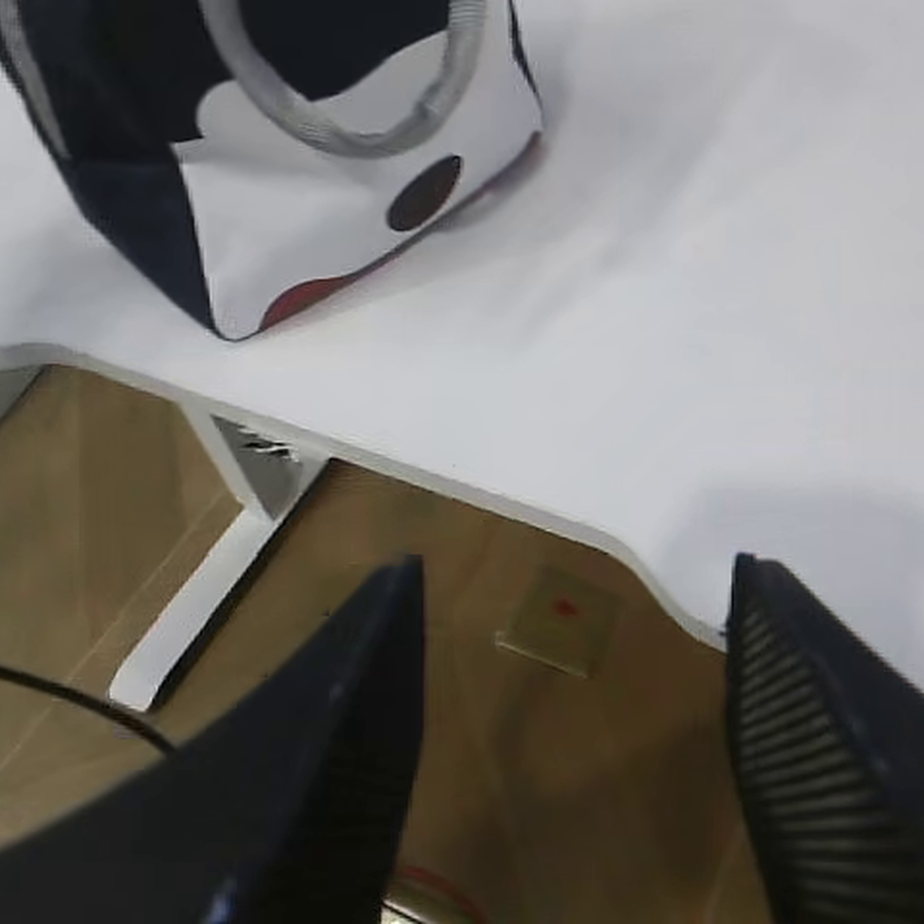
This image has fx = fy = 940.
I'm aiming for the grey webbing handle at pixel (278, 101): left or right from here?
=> left
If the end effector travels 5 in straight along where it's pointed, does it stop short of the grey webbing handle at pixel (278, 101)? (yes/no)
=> yes
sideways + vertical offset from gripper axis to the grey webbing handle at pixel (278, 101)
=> left 4.4 in; up 1.4 in
